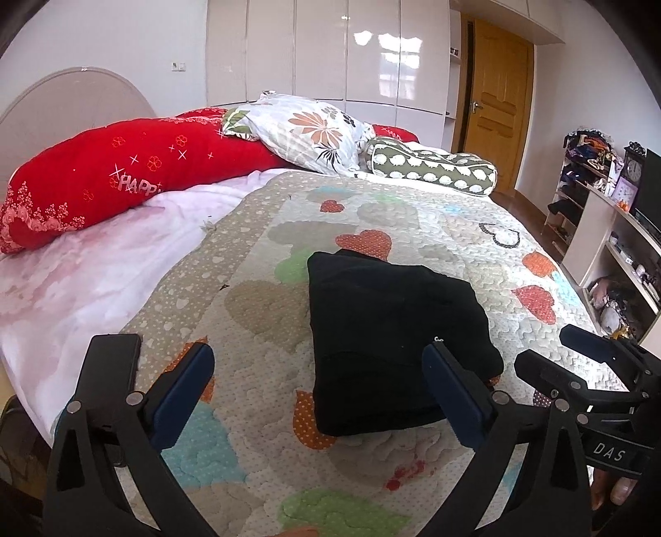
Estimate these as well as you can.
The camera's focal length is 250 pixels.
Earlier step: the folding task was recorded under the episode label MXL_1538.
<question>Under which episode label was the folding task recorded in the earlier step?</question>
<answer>The folding task was recorded under the episode label MXL_1538.</answer>
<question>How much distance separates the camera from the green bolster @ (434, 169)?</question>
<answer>25.1 in</answer>
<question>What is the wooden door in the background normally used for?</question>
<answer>A door is normally used to enter or leave a room and to close it off.</answer>
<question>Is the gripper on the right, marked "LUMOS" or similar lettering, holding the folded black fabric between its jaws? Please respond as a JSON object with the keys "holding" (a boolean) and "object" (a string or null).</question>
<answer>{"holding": false, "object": null}</answer>
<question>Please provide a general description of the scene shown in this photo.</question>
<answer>The photo shows a bedroom in which a dark folded garment lies on a quilt decorated with colourful hearts. Several pillows rest towards the far side of the bed, with glossy pale cabinets and a wooden door behind them. Cluttered shelves stand on the right, and black gripper parts are visible in the foreground.</answer>
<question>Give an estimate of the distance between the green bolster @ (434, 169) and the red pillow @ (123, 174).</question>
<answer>32.6 in</answer>
